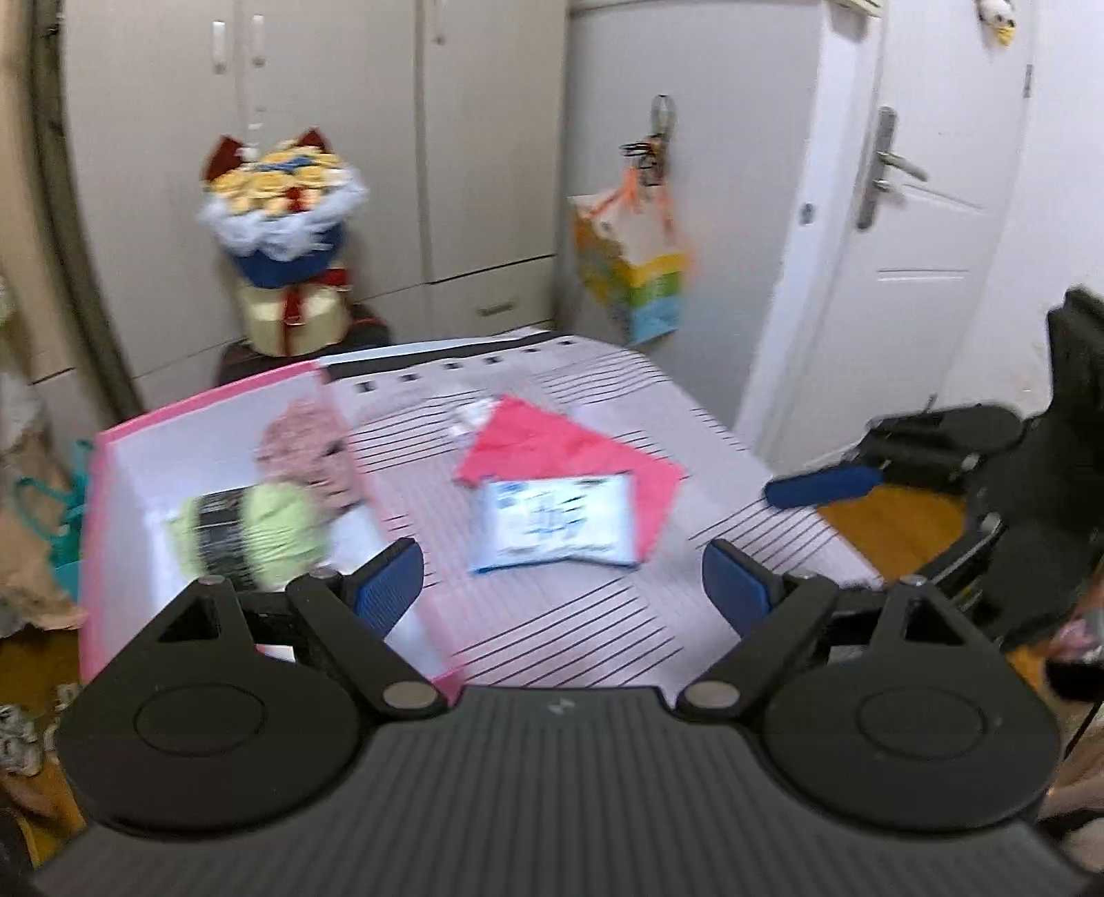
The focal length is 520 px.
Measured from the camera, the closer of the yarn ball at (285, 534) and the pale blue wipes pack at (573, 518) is the yarn ball.
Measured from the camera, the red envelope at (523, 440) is 45.7 cm away.
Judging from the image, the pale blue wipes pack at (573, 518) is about 12.6 cm long.
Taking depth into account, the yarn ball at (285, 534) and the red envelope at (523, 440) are 22.2 cm apart.
